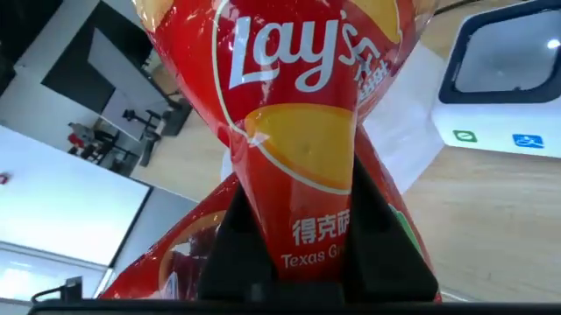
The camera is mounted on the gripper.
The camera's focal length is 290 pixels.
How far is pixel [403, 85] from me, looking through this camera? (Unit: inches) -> I'd estimate 11.3in.
